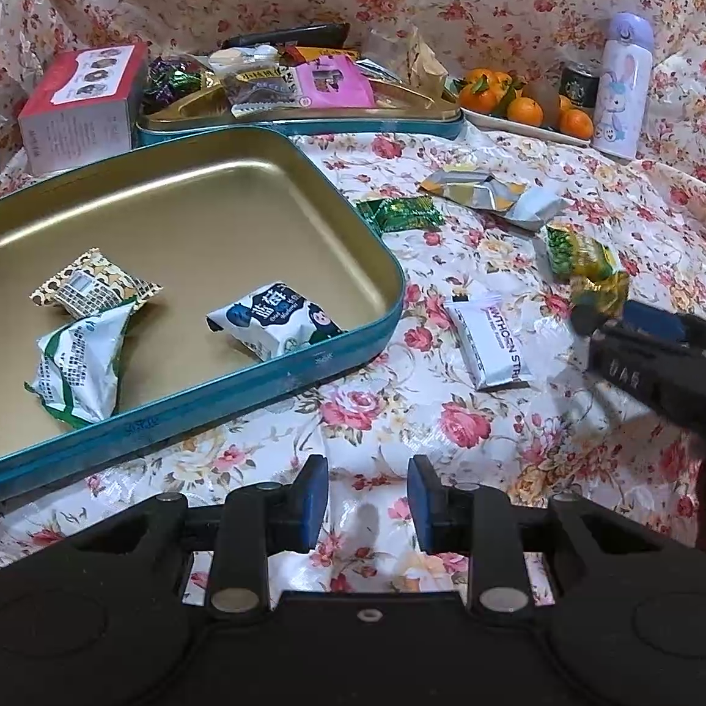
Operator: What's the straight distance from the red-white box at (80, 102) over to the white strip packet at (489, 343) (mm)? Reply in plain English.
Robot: Measured point to point, the red-white box and the white strip packet are 351 mm apart.
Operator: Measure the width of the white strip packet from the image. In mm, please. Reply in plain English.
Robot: The white strip packet is roughly 31 mm across.
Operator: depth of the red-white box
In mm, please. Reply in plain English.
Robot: In camera coordinates, the red-white box has a depth of 261 mm.
